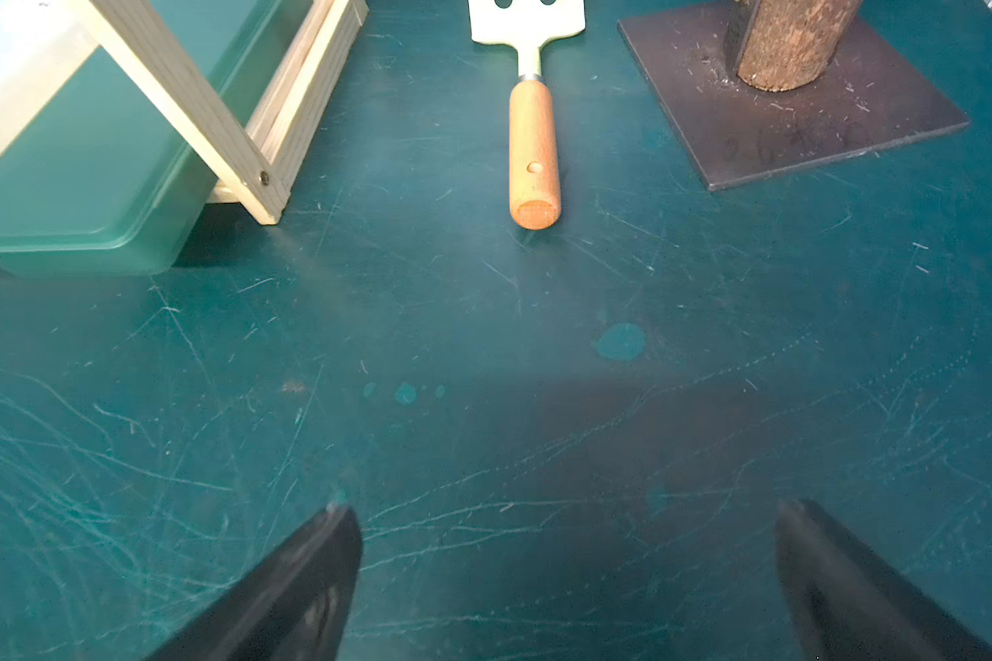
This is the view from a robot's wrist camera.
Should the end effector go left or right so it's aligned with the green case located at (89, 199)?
I'd say left.

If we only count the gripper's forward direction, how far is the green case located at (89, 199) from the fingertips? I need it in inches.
4.1 inches along the approach axis.

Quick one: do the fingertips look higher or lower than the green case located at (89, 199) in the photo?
The fingertips are lower in the photo.

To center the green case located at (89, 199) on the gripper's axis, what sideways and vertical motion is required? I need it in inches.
Move the gripper 7.2 inches to the left and 1.5 inches up.

